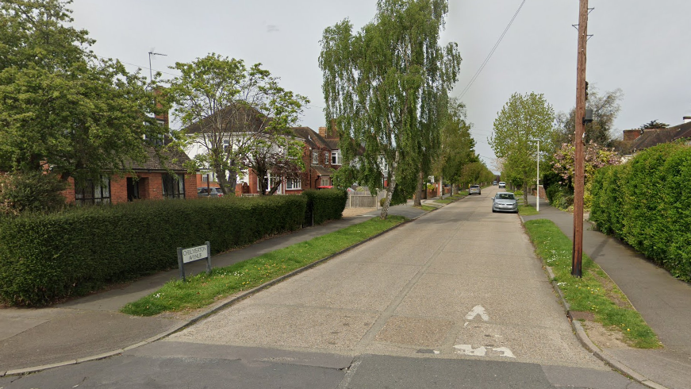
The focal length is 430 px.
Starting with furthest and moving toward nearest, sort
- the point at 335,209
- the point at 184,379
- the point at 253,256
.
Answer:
the point at 335,209, the point at 253,256, the point at 184,379

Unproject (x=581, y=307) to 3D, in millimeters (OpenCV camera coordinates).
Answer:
(4067, 1945, 7426)

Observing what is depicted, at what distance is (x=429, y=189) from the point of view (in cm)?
5866

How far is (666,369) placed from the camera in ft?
16.7

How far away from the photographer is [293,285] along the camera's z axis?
32.2ft

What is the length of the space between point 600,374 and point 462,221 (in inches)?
851

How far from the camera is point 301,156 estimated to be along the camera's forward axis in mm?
19156

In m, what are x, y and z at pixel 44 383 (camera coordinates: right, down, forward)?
(-3.47, 2.18, 4.97)

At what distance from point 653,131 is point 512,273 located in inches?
1988

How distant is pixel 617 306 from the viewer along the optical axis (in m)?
7.52

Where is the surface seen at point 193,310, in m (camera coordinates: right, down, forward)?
(-2.70, 2.06, 7.70)

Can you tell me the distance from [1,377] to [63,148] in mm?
5868

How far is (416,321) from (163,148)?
9.88 metres

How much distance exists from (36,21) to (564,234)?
18.7 meters

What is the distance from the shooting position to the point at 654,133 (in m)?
48.2

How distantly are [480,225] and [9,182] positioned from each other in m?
21.0

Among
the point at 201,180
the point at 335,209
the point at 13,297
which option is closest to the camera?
the point at 13,297

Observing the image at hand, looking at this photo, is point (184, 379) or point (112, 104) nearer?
point (184, 379)

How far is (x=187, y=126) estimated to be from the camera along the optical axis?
18203 millimetres

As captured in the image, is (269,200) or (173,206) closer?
(173,206)

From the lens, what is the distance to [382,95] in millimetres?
21453

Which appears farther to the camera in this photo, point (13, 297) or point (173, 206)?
point (173, 206)

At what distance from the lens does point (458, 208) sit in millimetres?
39281
